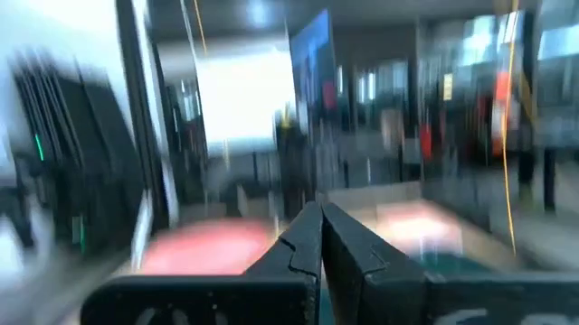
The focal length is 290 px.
[INFO] point-to-point distance the surface at (560, 78)–the surface at (213, 116): 3.45 m
[INFO] farther target (the surface at (560, 78), the surface at (355, 290)): The surface at (560, 78)
[INFO] camera-to-surface at (213, 116) distance: 3.05 m
